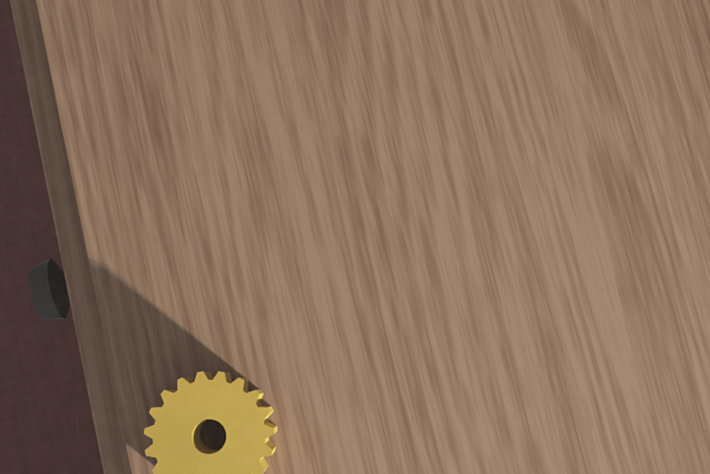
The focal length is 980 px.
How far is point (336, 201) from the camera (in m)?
0.380
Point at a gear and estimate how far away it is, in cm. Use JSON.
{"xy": [221, 406], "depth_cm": 34.6}
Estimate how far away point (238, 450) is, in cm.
34.4
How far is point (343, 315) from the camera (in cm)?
37.3
